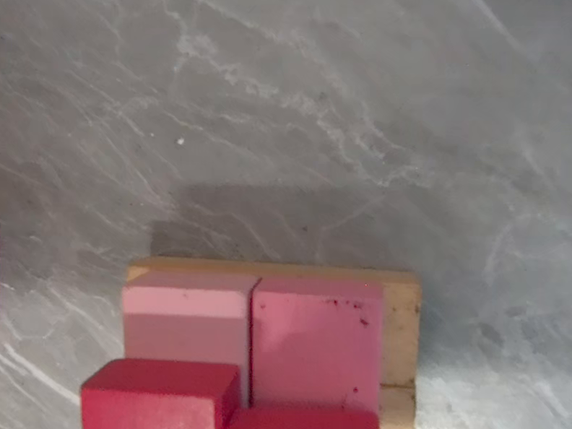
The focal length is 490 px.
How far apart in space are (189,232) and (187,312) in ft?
0.110

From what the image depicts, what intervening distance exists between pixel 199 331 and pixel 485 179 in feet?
0.261

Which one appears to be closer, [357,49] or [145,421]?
[145,421]

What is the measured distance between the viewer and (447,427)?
13.1 cm

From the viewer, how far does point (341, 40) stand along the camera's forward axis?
4.98 inches

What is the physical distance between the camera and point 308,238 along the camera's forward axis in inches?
5.23

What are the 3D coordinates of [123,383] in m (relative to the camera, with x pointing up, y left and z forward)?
(-0.033, 0.033, 0.100)

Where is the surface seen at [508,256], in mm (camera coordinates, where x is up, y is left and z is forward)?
(-11, -59, 124)

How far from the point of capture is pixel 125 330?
0.113 m

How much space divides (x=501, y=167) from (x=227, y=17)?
0.080m

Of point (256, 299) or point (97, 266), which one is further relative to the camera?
point (97, 266)

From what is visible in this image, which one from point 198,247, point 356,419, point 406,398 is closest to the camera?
point 356,419

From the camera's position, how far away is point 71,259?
0.478 ft

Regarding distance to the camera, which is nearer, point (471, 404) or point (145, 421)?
point (145, 421)

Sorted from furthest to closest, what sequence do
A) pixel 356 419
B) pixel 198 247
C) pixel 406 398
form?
pixel 198 247
pixel 406 398
pixel 356 419

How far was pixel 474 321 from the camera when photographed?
12.7 cm

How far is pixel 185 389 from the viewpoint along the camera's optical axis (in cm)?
9.7

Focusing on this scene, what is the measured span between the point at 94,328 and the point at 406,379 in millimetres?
92

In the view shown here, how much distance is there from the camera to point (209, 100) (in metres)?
0.134

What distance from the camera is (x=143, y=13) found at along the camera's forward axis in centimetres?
13.5

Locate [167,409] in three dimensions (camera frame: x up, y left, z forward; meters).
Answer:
(-0.036, 0.023, 0.095)

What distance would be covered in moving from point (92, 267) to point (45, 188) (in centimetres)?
2.5

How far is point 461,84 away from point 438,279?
48 millimetres
